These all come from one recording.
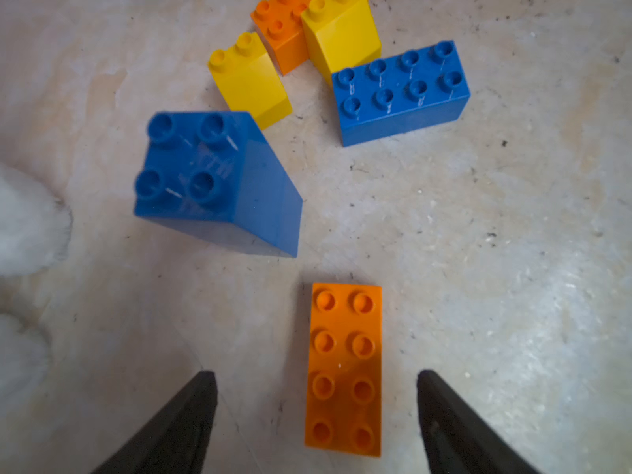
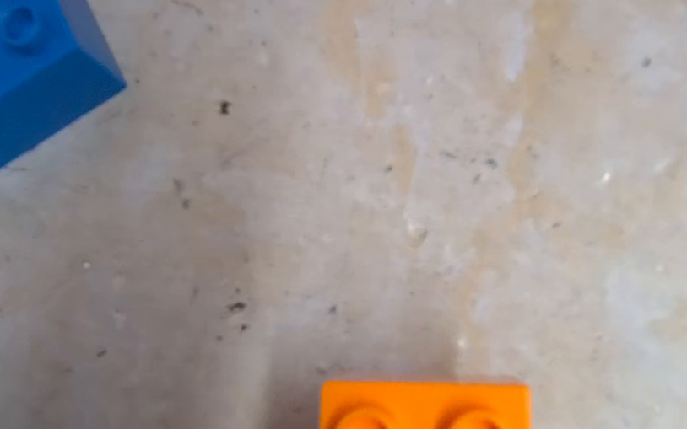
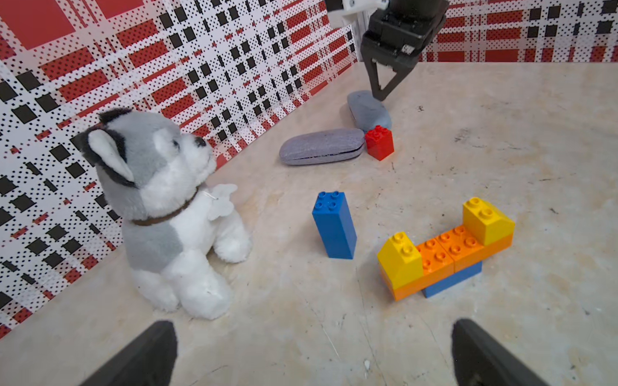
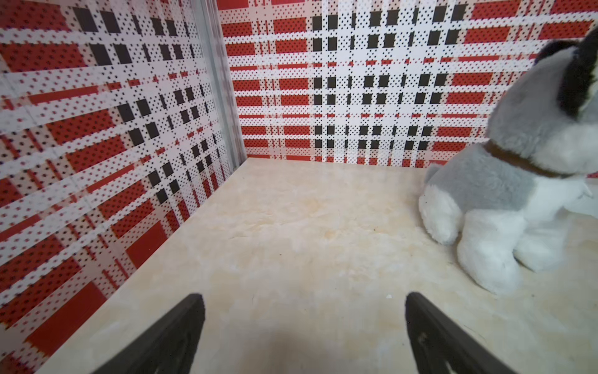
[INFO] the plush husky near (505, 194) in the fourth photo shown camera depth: 9 in
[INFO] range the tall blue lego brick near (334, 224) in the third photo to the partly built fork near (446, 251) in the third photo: 4 in
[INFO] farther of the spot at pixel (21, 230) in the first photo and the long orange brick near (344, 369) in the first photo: the spot at pixel (21, 230) in the first photo
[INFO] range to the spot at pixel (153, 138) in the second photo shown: 6 in
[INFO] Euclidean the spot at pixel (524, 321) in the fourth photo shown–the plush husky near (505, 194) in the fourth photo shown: 5 in
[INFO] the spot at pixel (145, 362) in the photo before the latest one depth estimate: 3 in
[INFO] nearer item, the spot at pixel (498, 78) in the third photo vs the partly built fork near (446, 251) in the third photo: the partly built fork near (446, 251) in the third photo
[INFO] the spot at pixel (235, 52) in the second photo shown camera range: 6 in
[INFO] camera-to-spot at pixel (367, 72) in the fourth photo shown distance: 17 in
